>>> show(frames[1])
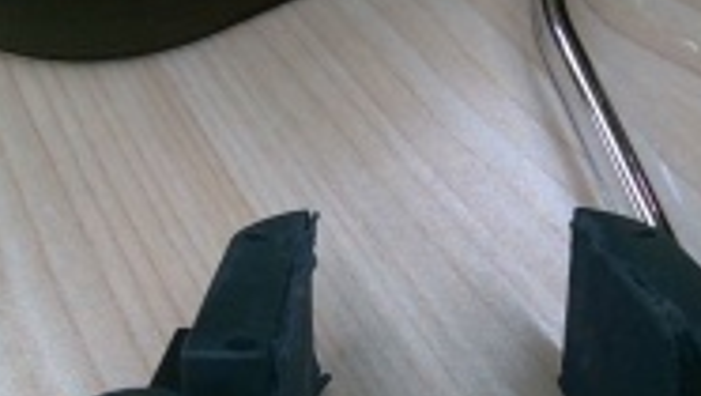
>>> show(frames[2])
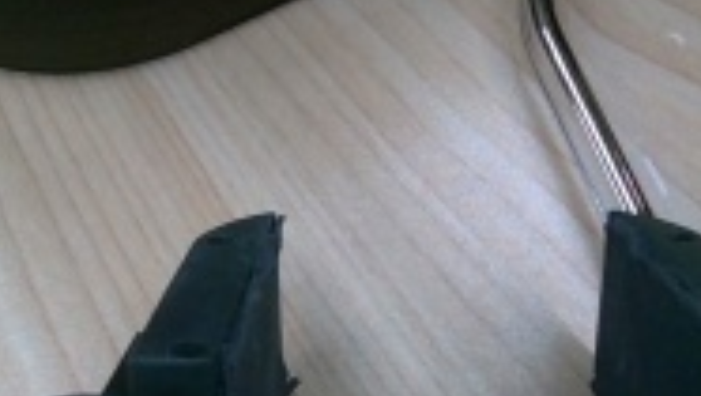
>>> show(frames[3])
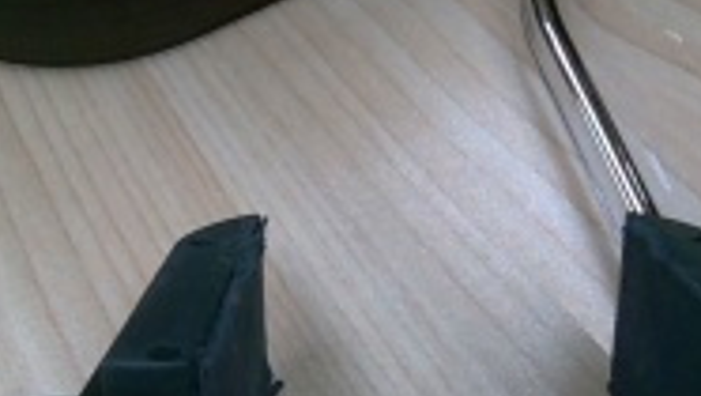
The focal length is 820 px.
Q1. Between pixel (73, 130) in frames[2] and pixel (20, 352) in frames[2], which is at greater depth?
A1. Pixel (73, 130) in frames[2].

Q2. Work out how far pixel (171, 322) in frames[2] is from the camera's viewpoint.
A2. 0.07 metres.

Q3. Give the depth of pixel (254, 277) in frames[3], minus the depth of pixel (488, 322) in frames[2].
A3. -0.03 metres.

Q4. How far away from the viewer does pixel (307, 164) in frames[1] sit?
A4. 0.13 metres.

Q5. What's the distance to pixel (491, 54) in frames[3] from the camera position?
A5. 0.14 metres.

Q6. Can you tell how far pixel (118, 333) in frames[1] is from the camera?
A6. 0.11 metres.

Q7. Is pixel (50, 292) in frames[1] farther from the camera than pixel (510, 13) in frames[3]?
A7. No.

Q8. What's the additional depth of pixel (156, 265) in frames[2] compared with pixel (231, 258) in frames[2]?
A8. 0.04 metres.

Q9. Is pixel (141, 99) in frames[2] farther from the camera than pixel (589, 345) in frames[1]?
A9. Yes.

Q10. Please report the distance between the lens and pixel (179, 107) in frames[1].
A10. 0.14 metres.

